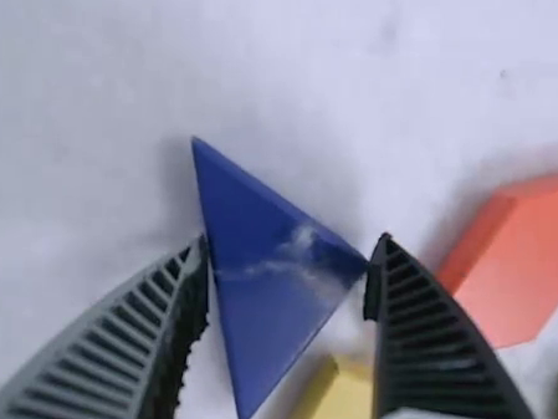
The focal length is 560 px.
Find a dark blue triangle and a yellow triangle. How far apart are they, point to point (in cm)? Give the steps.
Dark blue triangle: at (254, 220), depth ≈ 11.5 cm
Yellow triangle: at (341, 412), depth ≈ 12.6 cm
Offset across the image ≈ 4.8 cm
Depth offset = 12.6 − 11.5 = 1.1 cm
Straight-line distance = √(offset across the image² + depth offset²) = √(4.8² + 1.1²) = 4.9 cm
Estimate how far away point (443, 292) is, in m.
0.101
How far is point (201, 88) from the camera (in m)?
0.120
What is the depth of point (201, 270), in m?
0.114
